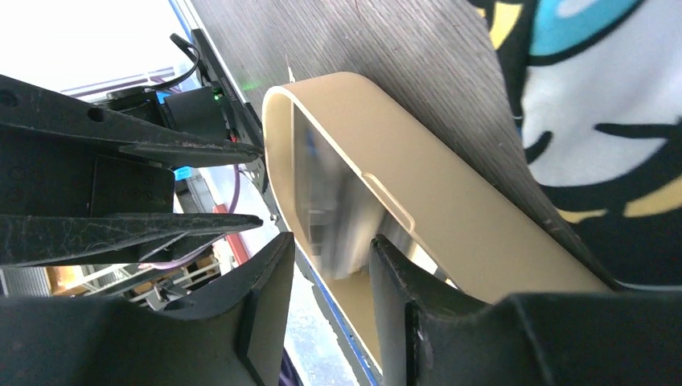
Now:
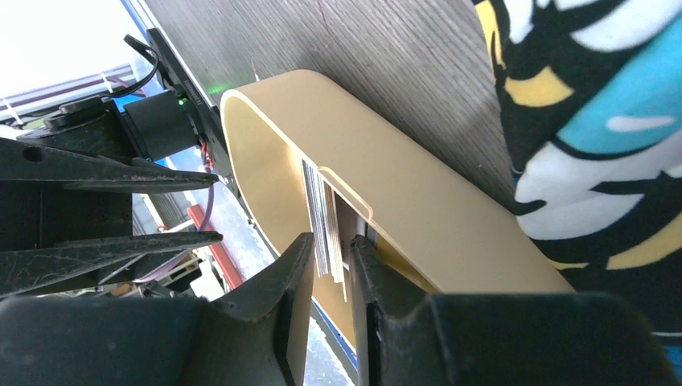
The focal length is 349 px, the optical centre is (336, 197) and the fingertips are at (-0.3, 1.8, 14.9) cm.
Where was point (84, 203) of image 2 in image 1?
[132, 180]
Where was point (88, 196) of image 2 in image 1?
[136, 174]
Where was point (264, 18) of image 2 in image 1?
[301, 10]
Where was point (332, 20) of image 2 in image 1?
[364, 6]
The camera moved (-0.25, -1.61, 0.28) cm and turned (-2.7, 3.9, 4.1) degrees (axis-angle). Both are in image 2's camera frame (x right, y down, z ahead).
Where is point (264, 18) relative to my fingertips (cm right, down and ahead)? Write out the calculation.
Match in image 1: (301, 10)
Lens distortion: small
With the camera's turn undone = (301, 10) rotated by (2.7, -3.9, -4.1) degrees = (261, -10)
Parallax in y = -10 - 18 = -28 px
Pixels from centre = -10 - 197 = -207 px
Depth = (focal length · move down - pixels from centre · move ahead) / parallax = (349 · (-1.61) - (-207) · 0.28) / (-28) = (-561.89 - (-57.96)) / (-28) = -503.93 / (-28) = 18.0 cm
Right of the camera = (x - centre x) · depth / focal length = (264 - 336) · 18.0 / 349 = -3.7 cm
Down from the camera = (y - centre y) · depth / focal length = (18 - 197) · 18.0 / 349 = -9.2 cm
Offset = (right, down, depth) - fingertips = (-3.7, -9.2, 18.0) - (-0.3, 1.8, 14.9) = (-3.4, -11.0, 3.1) cm
Between the fingers? no
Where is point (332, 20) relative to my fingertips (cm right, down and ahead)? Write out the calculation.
Match in image 1: (364, 6)
Lens distortion: small
With the camera's turn undone = (364, 6) rotated by (2.7, -3.9, -4.1) degrees = (326, -16)
Parallax in y = -16 - 20 = -36 px
Pixels from centre = -16 - 197 = -213 px
Depth = (focal length · move down - pixels from centre · move ahead) / parallax = (349 · (-1.61) - (-213) · 0.28) / (-36) = (-561.89 - (-59.64)) / (-36) = -502.25 / (-36) = 14.0 cm
Right of the camera = (x - centre x) · depth / focal length = (332 - 336) · 14.0 / 349 = -0.2 cm
Down from the camera = (y - centre y) · depth / focal length = (20 - 197) · 14.0 / 349 = -7.1 cm
Offset = (right, down, depth) - fingertips = (-0.2, -7.1, 14.0) - (-0.3, 1.8, 14.9) = (0.1, -8.9, -0.9) cm
Between the fingers? no
